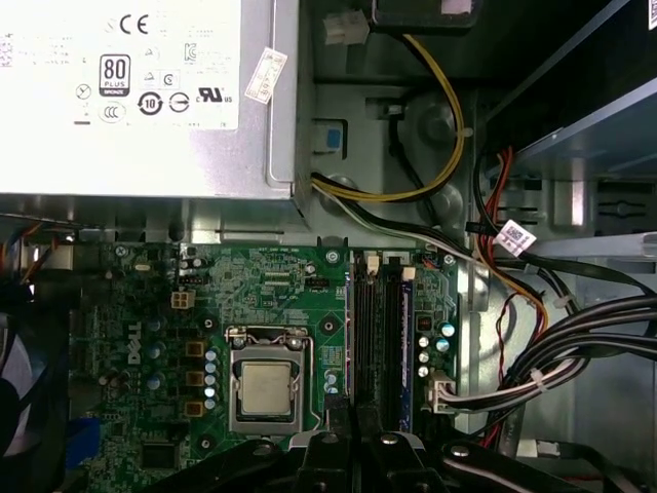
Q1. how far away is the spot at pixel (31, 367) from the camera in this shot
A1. 18.7 cm.

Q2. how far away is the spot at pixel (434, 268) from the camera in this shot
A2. 25.3 cm.

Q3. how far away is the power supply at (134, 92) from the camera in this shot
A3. 11.4 cm.

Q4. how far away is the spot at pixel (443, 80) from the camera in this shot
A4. 20.3 cm.

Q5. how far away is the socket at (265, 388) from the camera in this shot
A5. 24.6 cm.

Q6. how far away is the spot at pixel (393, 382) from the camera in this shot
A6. 24.6 cm.

